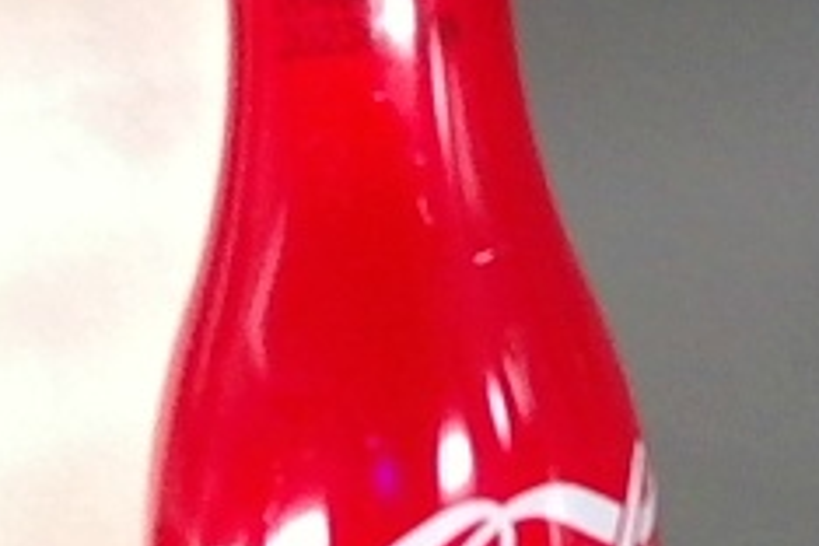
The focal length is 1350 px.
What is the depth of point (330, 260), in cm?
11.4
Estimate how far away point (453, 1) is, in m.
0.12
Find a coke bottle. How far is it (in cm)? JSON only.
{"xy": [400, 533], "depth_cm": 10.9}
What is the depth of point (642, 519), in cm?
12.2
